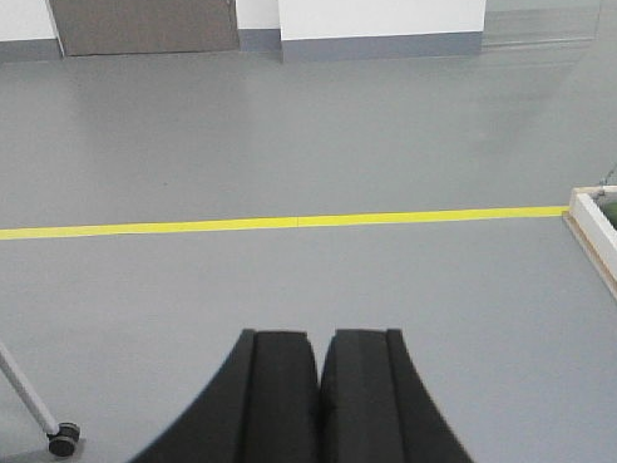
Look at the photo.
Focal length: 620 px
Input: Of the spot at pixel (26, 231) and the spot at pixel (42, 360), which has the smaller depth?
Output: the spot at pixel (42, 360)
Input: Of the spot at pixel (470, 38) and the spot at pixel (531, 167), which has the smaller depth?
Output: the spot at pixel (531, 167)
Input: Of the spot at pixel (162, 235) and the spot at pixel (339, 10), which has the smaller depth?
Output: the spot at pixel (162, 235)
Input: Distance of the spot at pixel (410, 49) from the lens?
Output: 2.91 m
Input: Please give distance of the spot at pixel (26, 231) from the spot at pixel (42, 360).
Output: 0.59 m
